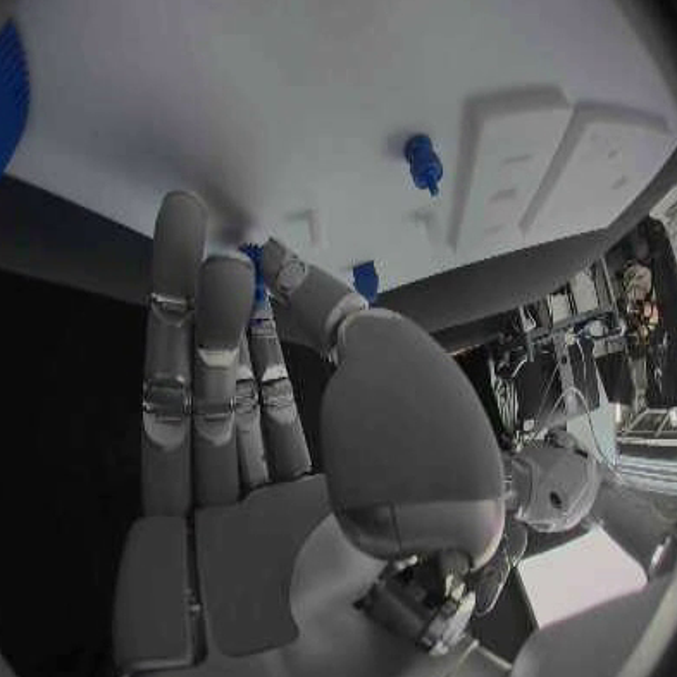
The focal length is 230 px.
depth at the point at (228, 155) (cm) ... 7.4
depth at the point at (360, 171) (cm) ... 9.9
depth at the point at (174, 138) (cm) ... 5.8
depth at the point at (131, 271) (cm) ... 12.2
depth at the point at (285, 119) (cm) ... 6.8
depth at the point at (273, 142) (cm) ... 7.5
